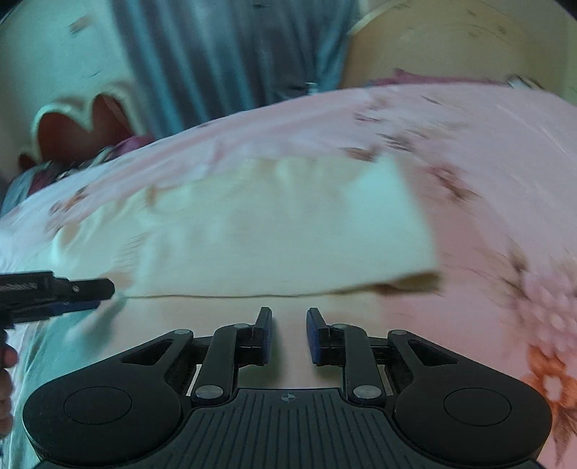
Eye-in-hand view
Between pixel (232, 298) and pixel (190, 207), the greater distance from the camera belongs to pixel (190, 207).
The z-distance from the camera to pixel (475, 87) is 40 cm.
Between pixel (124, 97) and pixel (253, 293), the lens is nearest to pixel (253, 293).
In camera coordinates, pixel (79, 158) has a depth of 144 cm.
Pixel (243, 275) appears at a camera distance of 20 cm.
